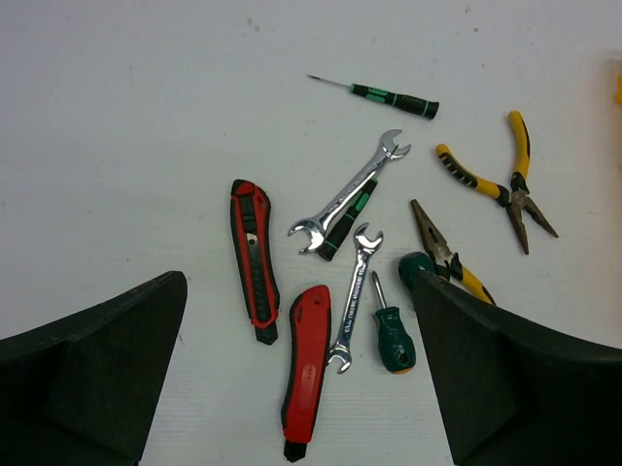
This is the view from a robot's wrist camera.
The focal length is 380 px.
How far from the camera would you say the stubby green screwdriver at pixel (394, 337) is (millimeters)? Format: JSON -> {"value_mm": 345}
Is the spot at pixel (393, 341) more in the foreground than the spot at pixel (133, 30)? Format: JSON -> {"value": true}
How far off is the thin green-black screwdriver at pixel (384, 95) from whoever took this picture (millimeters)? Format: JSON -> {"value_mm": 410}
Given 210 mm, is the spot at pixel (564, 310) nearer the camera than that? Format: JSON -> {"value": false}
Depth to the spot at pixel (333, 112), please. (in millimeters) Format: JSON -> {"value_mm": 410}
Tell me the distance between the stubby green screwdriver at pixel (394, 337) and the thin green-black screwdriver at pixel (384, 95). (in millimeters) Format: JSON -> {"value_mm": 253}
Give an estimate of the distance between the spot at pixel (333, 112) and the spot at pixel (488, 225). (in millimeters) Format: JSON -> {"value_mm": 206}
